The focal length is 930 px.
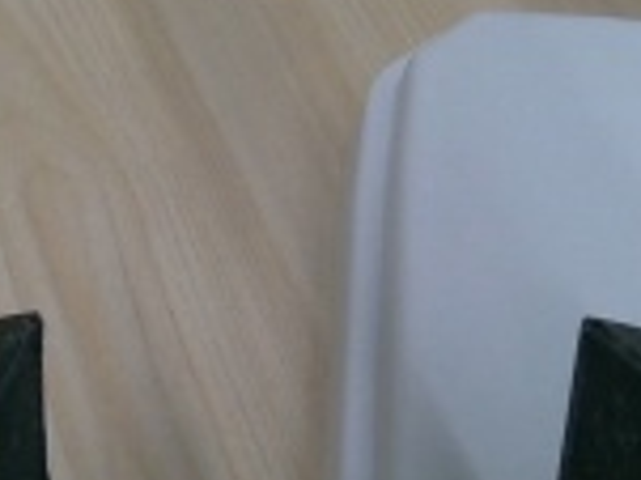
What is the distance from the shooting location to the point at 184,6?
19.5 cm

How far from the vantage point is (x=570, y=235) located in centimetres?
14.6

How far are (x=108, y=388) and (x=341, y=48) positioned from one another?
0.285ft

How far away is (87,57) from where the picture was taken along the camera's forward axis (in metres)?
0.18

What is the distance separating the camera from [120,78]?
0.603 feet

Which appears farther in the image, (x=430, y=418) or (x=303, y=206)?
(x=303, y=206)

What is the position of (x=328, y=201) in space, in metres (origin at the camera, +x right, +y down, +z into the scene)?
(0.001, -0.007, 0.176)

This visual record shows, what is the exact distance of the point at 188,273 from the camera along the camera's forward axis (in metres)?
0.16

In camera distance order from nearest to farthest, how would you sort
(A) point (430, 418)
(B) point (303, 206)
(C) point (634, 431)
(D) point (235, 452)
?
(C) point (634, 431) < (A) point (430, 418) < (D) point (235, 452) < (B) point (303, 206)

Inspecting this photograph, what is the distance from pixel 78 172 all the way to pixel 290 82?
0.05 meters

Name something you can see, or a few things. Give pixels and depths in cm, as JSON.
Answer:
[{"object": "white lid", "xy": [634, 201], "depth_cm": 15.1}]

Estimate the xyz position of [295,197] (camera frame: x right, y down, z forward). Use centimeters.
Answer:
(-0.5, -0.8, 17.6)

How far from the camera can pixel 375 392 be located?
0.453 feet

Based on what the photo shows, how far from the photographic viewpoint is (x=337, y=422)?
0.466 feet

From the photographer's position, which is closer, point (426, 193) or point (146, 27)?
point (426, 193)

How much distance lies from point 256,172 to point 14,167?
1.80 inches

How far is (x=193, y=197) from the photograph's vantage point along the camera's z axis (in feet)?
0.57

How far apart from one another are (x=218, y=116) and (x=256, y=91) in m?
0.01
